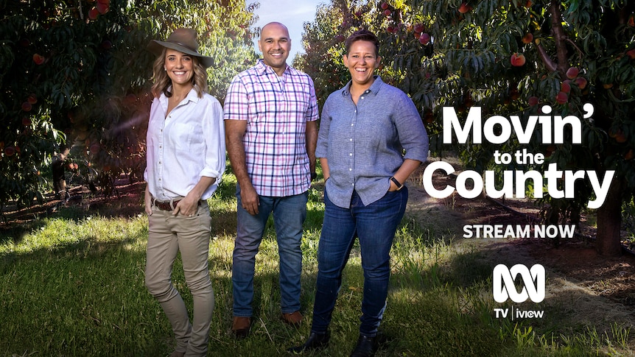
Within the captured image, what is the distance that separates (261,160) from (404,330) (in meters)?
1.33

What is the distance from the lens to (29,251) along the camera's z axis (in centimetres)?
598

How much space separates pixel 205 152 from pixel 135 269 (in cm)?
242

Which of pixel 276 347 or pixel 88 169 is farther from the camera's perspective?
pixel 88 169

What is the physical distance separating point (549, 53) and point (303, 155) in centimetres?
249

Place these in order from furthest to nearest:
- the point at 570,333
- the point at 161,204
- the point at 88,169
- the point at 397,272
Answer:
the point at 88,169 → the point at 397,272 → the point at 570,333 → the point at 161,204

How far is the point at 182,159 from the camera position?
2.80 meters

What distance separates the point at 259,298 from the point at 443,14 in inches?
97.5

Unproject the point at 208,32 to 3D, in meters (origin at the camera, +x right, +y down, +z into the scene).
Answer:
(-1.57, -2.11, 8.23)

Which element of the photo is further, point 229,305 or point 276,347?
point 229,305

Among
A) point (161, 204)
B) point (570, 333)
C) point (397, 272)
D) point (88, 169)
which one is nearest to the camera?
point (161, 204)

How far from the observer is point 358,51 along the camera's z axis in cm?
283

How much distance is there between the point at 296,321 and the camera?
3572mm

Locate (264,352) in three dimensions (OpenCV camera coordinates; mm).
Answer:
(-300, 978, 3221)

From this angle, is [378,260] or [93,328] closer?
[378,260]

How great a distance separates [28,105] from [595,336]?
4662mm

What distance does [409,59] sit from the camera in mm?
5168

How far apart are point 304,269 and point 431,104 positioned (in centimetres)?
175

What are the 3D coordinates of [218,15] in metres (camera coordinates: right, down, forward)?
(-1.48, -2.44, 8.55)

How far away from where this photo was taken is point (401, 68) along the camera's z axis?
16.9 feet

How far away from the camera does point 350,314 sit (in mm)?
3678

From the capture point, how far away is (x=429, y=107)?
4.78m

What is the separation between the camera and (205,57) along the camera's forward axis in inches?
117
